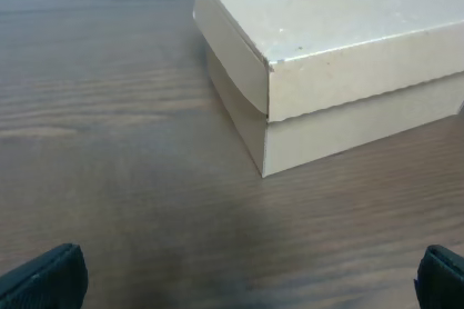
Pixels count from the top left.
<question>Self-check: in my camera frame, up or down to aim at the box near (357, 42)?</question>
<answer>Up.</answer>
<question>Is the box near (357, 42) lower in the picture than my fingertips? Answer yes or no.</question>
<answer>No.</answer>
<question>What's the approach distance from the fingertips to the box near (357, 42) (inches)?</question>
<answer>5.5 inches.</answer>
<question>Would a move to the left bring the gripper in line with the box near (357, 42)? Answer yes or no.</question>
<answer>No.</answer>
